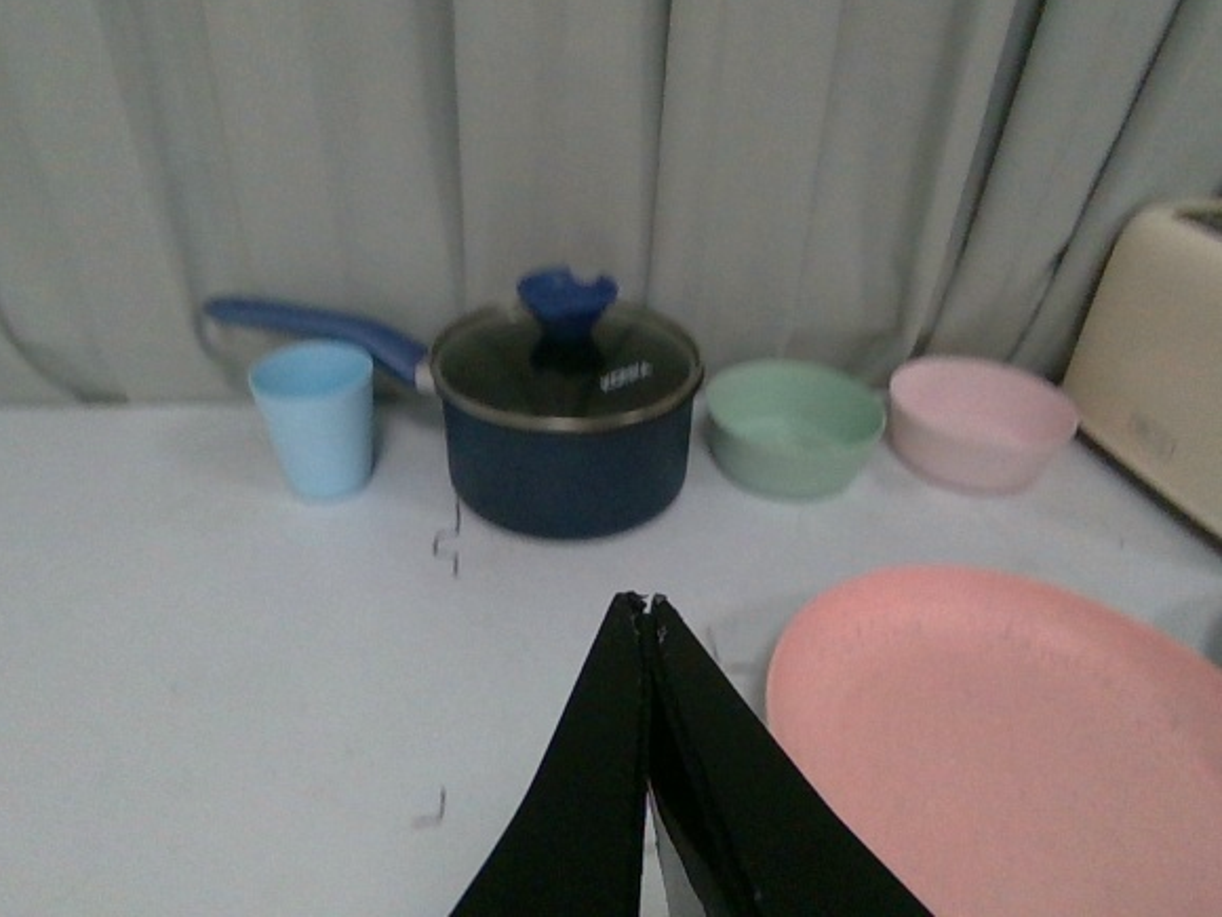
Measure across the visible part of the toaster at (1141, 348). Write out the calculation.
True size ≈ 17.9 cm
Edge pixels: (1141, 211), (1141, 479)
Apparent size = 479 − 211 = 268 px
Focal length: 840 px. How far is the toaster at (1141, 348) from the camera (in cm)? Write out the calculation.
Depth = focal length × true size ÷ apparent size = 840 × 17.9 ÷ 268 = 56.1 cm
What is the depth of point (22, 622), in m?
0.468
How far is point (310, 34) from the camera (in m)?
0.485
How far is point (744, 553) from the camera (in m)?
0.513
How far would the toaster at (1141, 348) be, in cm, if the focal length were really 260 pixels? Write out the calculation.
Depth = focal length × true size ÷ apparent size = 260 × 17.9 ÷ 268 = 17.4 cm
